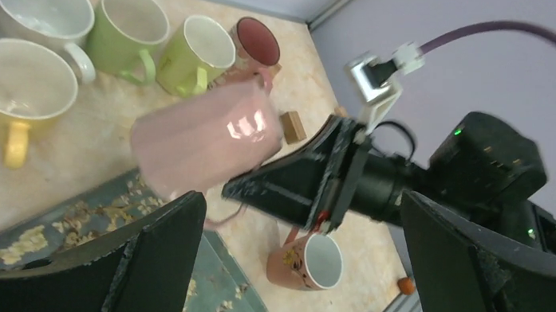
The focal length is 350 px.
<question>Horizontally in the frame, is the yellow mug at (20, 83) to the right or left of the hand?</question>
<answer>left</answer>
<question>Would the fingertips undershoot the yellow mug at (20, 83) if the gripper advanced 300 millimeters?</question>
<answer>no</answer>
